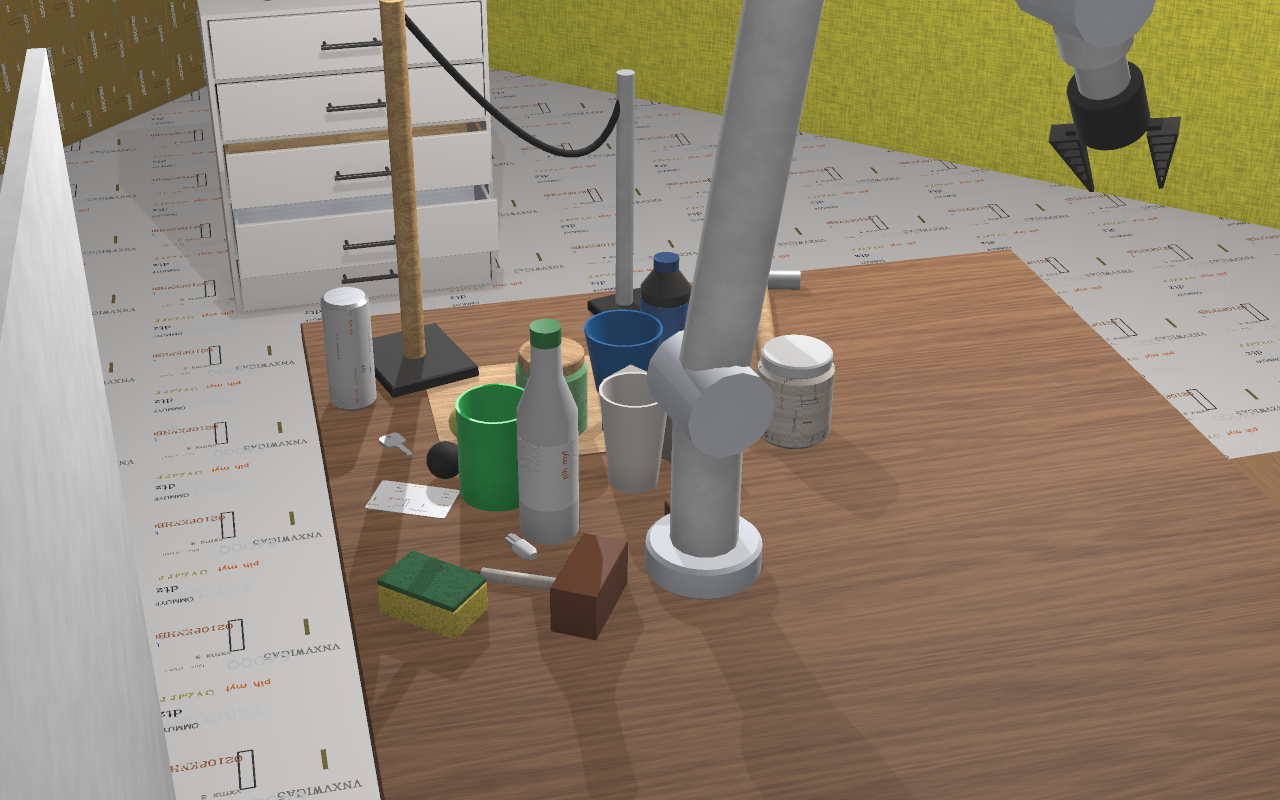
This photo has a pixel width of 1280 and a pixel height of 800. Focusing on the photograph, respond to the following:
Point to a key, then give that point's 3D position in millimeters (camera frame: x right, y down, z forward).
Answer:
[395,442], at (-267, 46, 1832)

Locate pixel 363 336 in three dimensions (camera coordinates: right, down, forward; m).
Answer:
(-0.306, -0.070, 1.853)

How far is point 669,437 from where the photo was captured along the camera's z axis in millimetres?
1788

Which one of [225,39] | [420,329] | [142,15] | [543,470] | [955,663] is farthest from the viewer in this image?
[142,15]

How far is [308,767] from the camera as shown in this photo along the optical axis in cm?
253.7

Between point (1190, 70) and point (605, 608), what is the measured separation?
3.19m

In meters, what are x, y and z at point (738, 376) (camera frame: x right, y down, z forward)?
(0.088, -0.021, 1.488)

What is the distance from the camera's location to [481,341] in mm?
2041

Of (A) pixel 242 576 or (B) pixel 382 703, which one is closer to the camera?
(B) pixel 382 703

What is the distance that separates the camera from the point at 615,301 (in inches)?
82.65

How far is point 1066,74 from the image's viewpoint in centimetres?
438.1

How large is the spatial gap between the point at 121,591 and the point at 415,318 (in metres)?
0.47

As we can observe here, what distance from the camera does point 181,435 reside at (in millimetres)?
3360

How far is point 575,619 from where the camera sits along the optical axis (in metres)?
1.54

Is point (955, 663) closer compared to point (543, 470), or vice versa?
point (955, 663)

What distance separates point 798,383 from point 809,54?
0.49 metres

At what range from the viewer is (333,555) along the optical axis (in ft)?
9.88

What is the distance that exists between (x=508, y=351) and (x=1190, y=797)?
0.97 metres

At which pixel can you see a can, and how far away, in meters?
(348, 348), 1.850 meters
